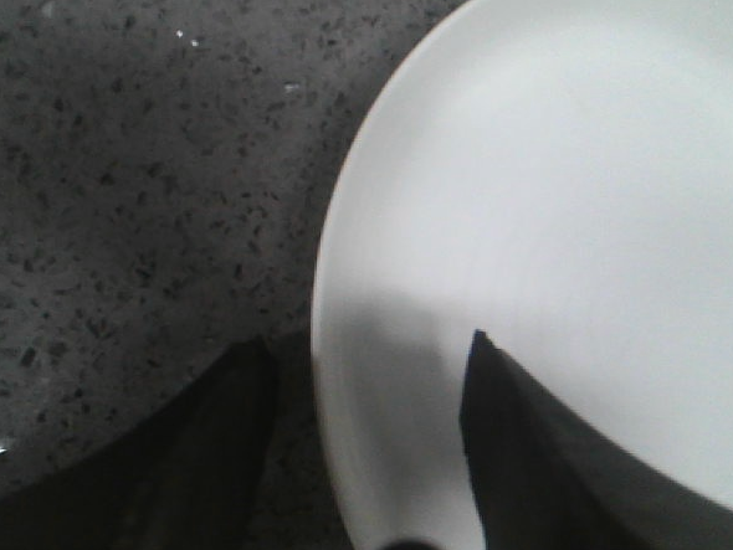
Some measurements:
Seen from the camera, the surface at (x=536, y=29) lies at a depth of 14.9 centimetres.
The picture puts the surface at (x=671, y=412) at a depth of 16.6 centimetres.
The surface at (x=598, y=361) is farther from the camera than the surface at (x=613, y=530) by 9.4 centimetres.
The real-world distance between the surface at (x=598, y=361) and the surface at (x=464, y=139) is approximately 6.8 centimetres.
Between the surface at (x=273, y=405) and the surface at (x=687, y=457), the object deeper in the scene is the surface at (x=687, y=457).
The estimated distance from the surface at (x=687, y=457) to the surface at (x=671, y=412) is 1.3 centimetres.
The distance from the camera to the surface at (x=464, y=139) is 14.8 centimetres.
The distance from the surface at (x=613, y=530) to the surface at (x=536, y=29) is 12.2 centimetres.
